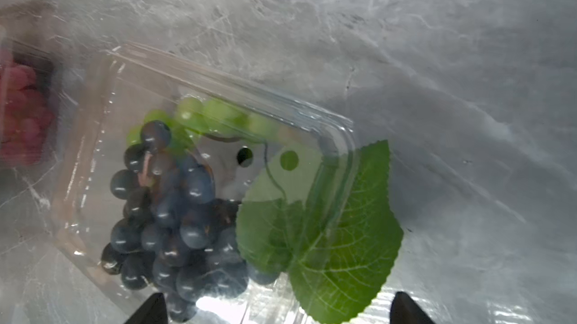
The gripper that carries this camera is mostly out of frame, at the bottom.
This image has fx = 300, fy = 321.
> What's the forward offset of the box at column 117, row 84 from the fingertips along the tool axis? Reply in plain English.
Along the tool axis, the box at column 117, row 84 sits beyond the tool tip by 20.6 cm.
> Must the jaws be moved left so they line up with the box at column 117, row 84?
yes
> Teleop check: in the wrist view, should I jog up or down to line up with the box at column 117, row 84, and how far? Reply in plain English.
The gripper's vertical error to the box at column 117, row 84, expressed in its own frame, is 0.4 cm up.
